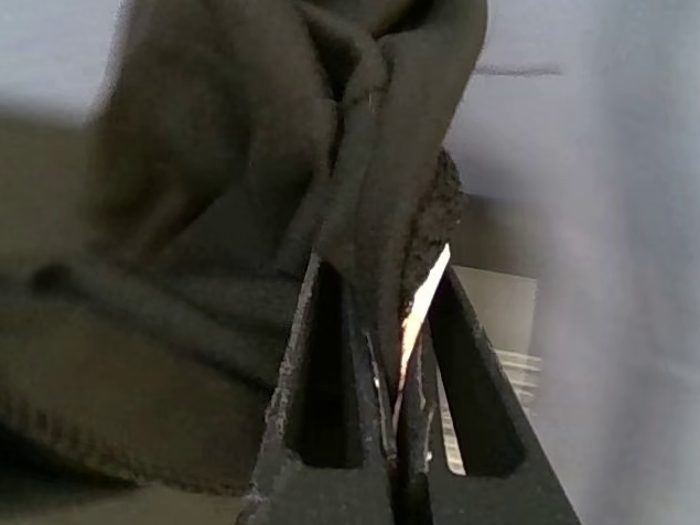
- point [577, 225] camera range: 0.31 meters
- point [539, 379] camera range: 0.30 meters
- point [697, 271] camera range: 0.31 meters
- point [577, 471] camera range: 0.31 meters
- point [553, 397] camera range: 0.30 meters
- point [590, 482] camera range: 0.31 meters
